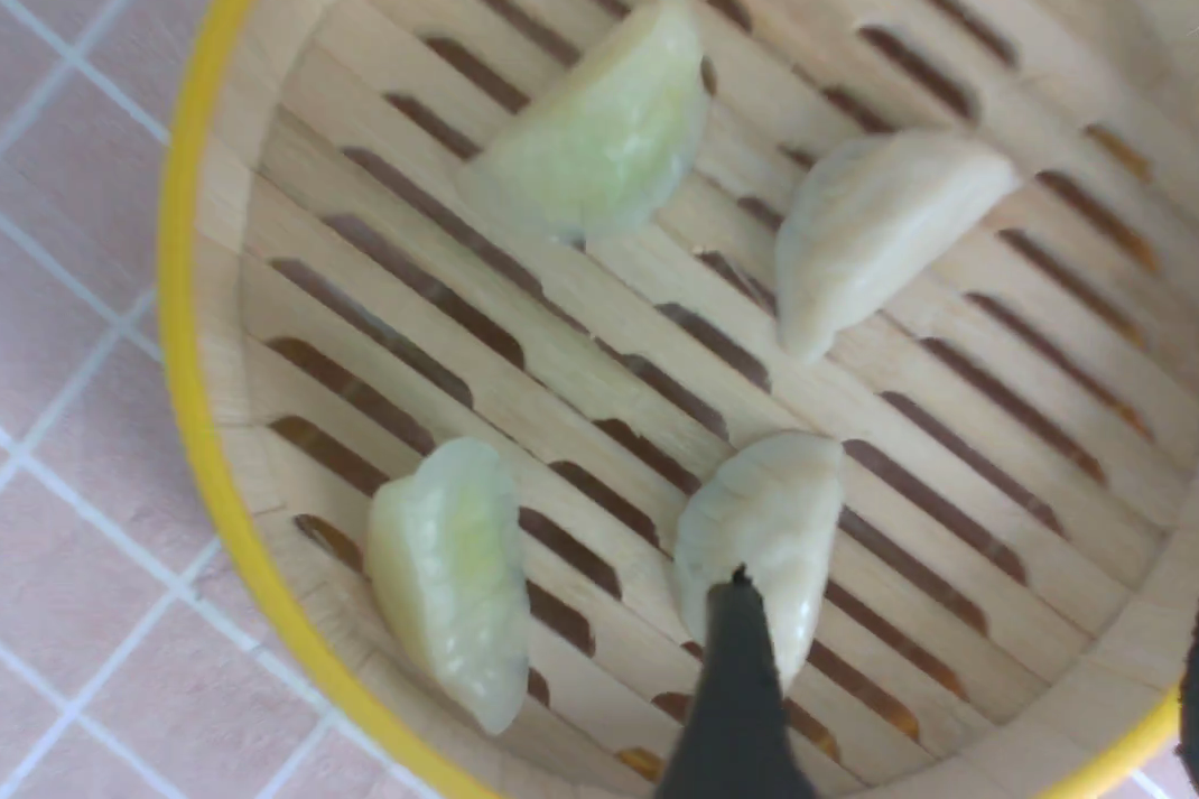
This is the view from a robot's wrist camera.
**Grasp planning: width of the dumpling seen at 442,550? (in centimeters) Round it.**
I'd estimate 3cm.

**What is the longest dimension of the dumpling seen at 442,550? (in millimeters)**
around 48mm

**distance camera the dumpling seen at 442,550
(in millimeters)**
Roughly 191mm.

